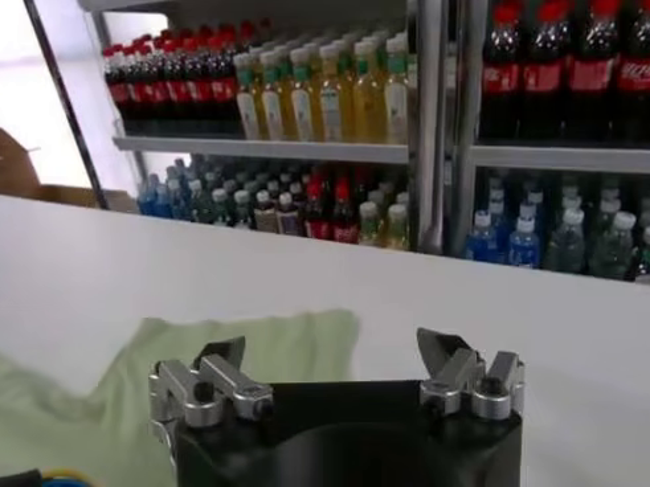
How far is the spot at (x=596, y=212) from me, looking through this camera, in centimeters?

In this image, the depth of the spot at (x=596, y=212) is roughly 87.3 centimeters.

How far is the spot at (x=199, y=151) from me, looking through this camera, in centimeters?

In this image, the depth of the spot at (x=199, y=151) is roughly 113.1 centimeters.

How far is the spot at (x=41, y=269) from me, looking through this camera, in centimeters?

In this image, the depth of the spot at (x=41, y=269) is roughly 46.1 centimeters.

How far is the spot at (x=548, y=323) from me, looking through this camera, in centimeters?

In this image, the depth of the spot at (x=548, y=323) is roughly 30.6 centimeters.

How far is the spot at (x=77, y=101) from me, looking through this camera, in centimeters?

In this image, the depth of the spot at (x=77, y=101) is roughly 219.5 centimeters.

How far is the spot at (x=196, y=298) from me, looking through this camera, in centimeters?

In this image, the depth of the spot at (x=196, y=298) is roughly 38.2 centimeters.

